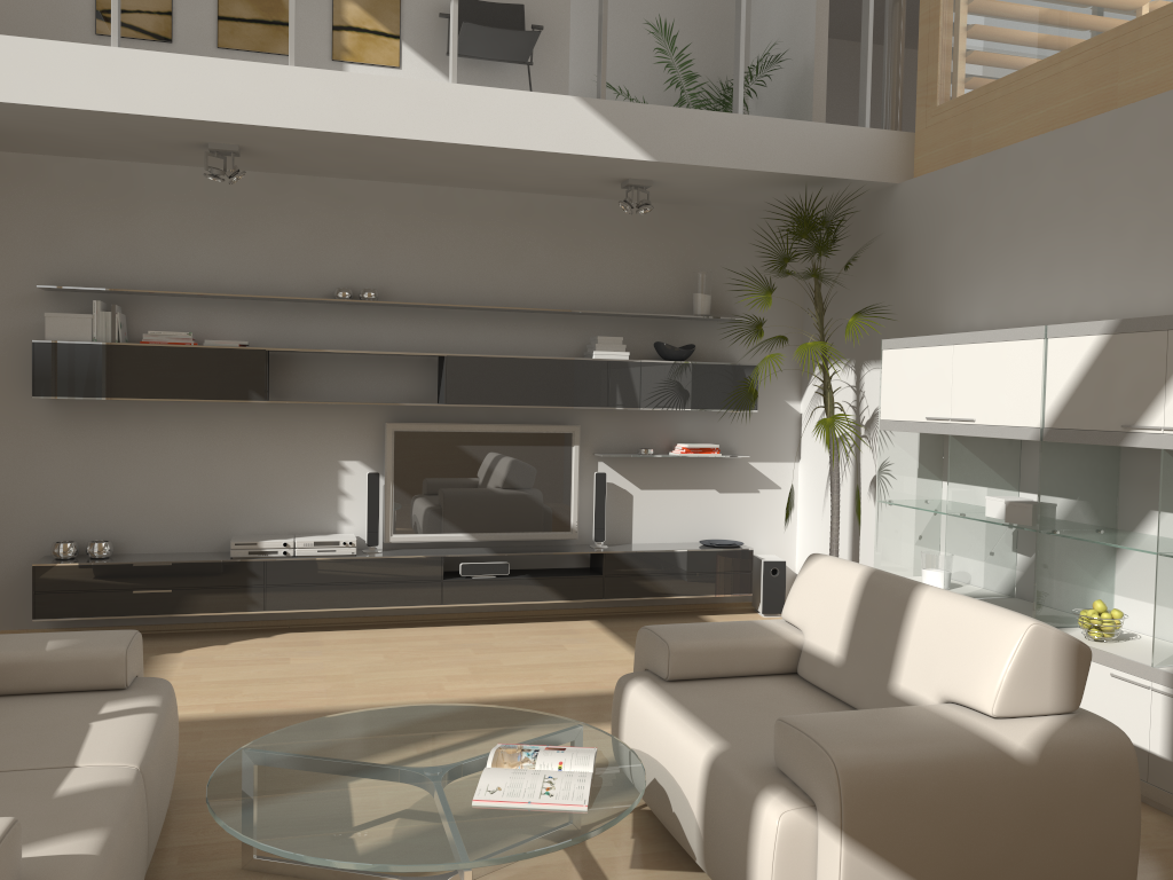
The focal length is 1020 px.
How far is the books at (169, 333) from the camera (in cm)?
572.6
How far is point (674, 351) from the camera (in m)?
6.52
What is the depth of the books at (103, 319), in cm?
564.6
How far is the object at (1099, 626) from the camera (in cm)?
403.5
